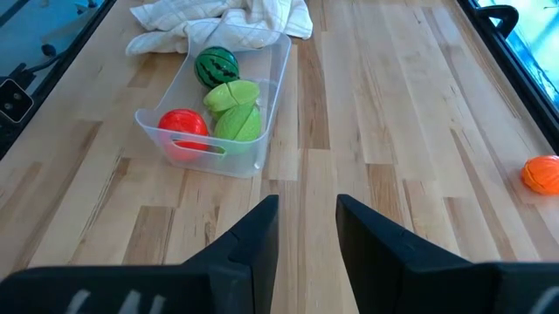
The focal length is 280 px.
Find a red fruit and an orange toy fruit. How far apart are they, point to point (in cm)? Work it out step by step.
Red fruit: at (181, 120), depth ≈ 30.6 cm
Orange toy fruit: at (540, 170), depth ≈ 34.6 cm
Gap across the image ≈ 43.1 cm
Depth gap = 34.6 - 30.6 = 4.0 cm
Total distance = √(gap across the image² + depth gap²) = √(43.1² + 4.0²) = 43.3 cm
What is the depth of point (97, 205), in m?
0.31
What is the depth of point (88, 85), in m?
0.41
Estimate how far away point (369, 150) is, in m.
0.38
